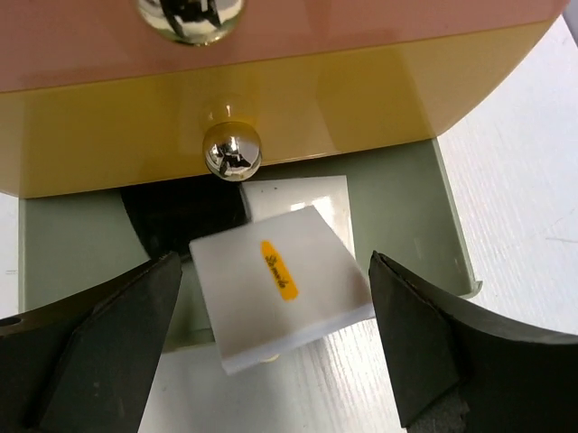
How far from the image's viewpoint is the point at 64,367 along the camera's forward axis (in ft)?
0.24

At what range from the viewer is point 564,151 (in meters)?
0.29

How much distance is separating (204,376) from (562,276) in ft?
0.91

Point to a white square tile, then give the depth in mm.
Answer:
(280, 284), 166 mm

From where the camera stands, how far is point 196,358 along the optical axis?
24.6cm

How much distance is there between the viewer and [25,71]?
0.296 ft

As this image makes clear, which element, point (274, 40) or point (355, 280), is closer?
point (274, 40)

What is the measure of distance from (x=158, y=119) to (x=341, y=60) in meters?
0.06

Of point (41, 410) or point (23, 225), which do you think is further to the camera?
point (23, 225)

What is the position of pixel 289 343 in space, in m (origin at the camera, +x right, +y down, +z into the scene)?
(0.000, 0.053, 0.155)

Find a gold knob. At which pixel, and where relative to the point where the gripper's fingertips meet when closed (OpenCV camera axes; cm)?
(231,149), offset (-1.5, -4.3, -2.1)

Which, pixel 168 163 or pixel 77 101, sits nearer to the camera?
pixel 77 101

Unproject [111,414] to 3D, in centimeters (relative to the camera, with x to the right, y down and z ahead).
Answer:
(-4.7, 5.1, 9.3)

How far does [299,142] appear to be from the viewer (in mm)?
158

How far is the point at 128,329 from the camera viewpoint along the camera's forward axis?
10.3cm

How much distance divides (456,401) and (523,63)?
335 millimetres

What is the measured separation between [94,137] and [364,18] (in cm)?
9.7

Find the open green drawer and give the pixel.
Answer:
[411,207]

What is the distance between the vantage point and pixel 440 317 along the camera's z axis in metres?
0.08

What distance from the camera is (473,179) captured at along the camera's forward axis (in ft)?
0.92
